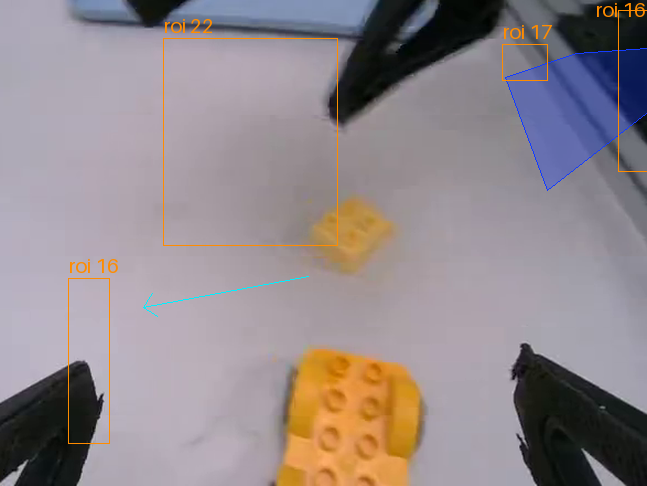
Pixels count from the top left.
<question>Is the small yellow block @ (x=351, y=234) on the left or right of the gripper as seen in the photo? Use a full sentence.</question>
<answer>To grasp the small yellow block @ (x=351, y=234), the jaws have to slide right.</answer>
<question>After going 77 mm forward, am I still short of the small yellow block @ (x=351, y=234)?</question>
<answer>Yes.</answer>
